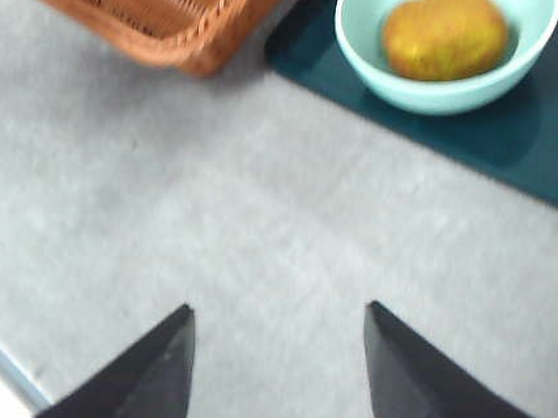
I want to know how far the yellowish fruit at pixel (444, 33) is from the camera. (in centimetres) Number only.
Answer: 33
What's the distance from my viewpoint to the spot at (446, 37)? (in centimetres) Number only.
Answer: 33
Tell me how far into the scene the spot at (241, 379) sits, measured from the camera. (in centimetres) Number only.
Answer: 32
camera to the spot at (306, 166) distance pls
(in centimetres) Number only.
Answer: 37
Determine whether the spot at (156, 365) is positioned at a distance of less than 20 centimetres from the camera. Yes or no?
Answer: Yes
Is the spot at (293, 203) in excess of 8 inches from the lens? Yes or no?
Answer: Yes
